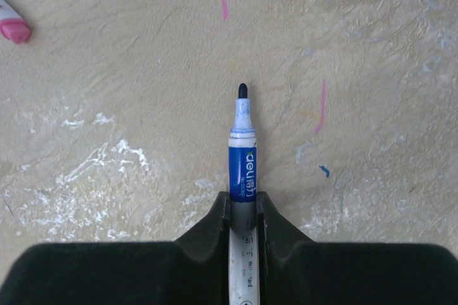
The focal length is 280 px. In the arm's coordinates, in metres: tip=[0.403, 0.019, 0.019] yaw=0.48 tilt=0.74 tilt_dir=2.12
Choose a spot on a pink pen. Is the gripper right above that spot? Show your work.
Pink pen: at (15, 23)
Where the gripper would land: (244, 205)
Offset right in the image ≈ -0.113 m
Offset up in the image ≈ 0.093 m
Image right, in the arm's axes = (cos(yaw), sin(yaw)) = (cos(0.48), sin(0.48)) = (0.887, 0.462)
Image up, in the arm's axes = (-sin(yaw), cos(yaw)) = (-0.462, 0.887)
Move = offset right × image right + offset up × image up = -0.113 × (0.887, 0.462) + 0.093 × (-0.462, 0.887) = (-0.143, 0.030) m
New position = tip + move = (0.403, 0.019) + (-0.143, 0.030) = (0.260, 0.049) m
Distance to move = √((-0.143)² + 0.030²) = 0.146 m
Lined up (within 0.02 m)? 0.146 ≥ 0.02, so no
